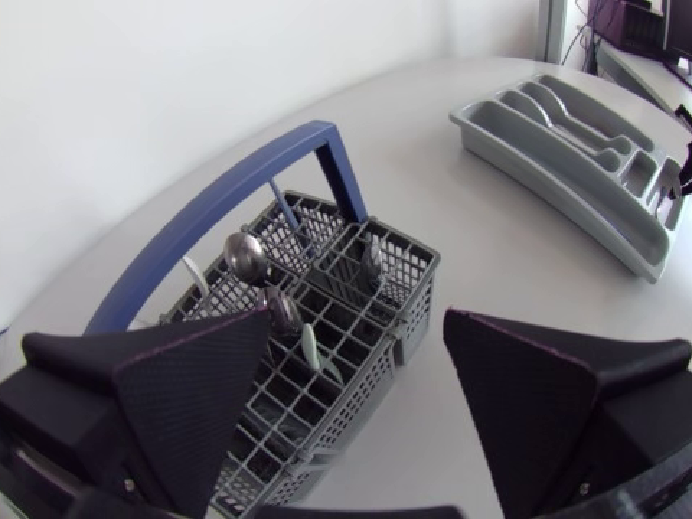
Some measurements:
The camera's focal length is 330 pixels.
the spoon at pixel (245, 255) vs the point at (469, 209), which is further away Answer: point at (469, 209)
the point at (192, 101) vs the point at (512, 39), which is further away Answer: point at (512, 39)
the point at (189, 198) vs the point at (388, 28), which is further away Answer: point at (388, 28)
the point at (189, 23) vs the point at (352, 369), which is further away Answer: point at (189, 23)
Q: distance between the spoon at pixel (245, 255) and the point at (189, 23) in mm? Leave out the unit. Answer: 460
